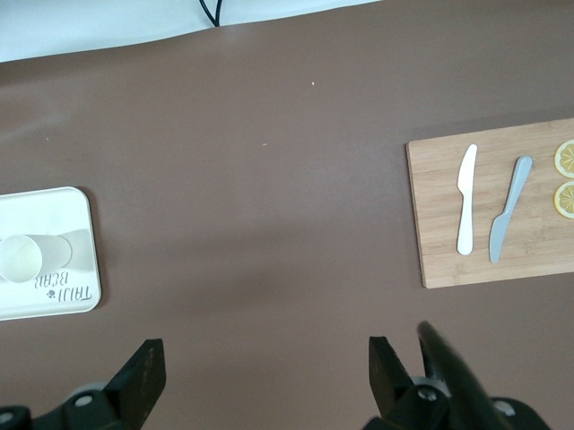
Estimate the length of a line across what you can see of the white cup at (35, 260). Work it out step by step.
True span ≈ 6.4 cm
Endpoints: (35, 235), (35, 276)
Span in the image = 276 - 235 = 41 px
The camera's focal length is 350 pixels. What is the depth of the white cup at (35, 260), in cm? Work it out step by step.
Distance from the camera = focal length · true span / span in the image = 350 · 6.4 / 41 = 54.6 cm
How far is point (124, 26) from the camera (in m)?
0.583
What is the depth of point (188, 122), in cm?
58.1
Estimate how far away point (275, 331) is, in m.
0.588
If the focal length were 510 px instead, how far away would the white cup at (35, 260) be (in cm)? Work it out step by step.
Distance from the camera = focal length · true span / span in the image = 510 · 6.4 / 41 = 79.6 cm
